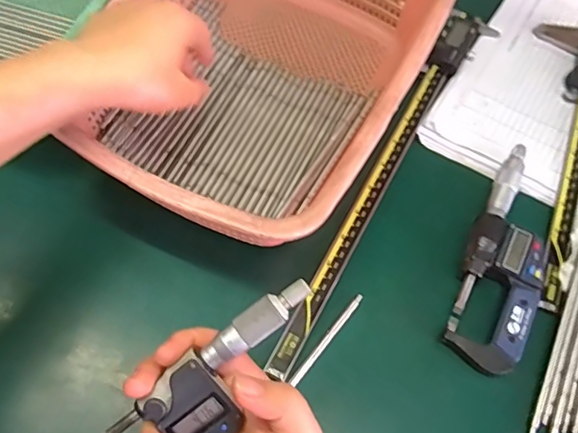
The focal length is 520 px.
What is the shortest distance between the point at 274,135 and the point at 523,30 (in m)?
0.260

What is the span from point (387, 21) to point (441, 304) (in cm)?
25.7

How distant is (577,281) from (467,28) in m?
0.246

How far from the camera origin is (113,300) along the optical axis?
379 millimetres

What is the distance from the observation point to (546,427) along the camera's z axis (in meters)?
0.344

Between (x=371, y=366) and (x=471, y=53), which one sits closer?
(x=371, y=366)

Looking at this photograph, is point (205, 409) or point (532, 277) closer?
point (205, 409)

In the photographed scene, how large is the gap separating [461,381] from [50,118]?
312mm

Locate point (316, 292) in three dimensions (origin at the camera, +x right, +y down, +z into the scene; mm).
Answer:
(18, 57, 376)

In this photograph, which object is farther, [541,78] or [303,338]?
[541,78]

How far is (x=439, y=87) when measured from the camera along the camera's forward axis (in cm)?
48.6

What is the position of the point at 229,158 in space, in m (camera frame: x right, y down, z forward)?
(-0.048, -0.043, 0.414)

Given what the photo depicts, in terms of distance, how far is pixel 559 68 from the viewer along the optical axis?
50.7 cm

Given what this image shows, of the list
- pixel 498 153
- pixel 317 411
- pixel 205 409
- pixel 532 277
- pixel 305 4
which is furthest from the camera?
pixel 305 4

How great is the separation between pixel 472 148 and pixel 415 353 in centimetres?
18.6

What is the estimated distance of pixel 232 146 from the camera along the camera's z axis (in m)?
0.420

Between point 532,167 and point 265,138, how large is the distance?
21.5 cm

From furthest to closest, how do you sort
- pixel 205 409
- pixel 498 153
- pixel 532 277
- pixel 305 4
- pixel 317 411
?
1. pixel 305 4
2. pixel 498 153
3. pixel 532 277
4. pixel 317 411
5. pixel 205 409

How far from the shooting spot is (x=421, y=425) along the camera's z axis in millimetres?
344

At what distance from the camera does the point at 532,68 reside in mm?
508

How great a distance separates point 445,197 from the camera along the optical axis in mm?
443

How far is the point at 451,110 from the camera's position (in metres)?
0.478

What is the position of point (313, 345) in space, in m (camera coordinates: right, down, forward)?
(0.017, 0.092, 0.358)
